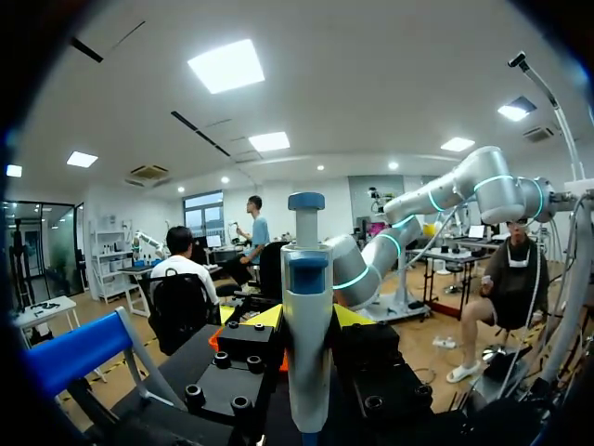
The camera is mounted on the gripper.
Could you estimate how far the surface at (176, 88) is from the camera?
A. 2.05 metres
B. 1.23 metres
B
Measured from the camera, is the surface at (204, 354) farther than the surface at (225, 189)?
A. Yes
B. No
B
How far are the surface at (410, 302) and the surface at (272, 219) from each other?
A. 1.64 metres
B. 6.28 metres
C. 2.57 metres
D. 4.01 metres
D
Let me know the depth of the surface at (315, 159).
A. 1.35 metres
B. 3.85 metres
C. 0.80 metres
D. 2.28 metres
B
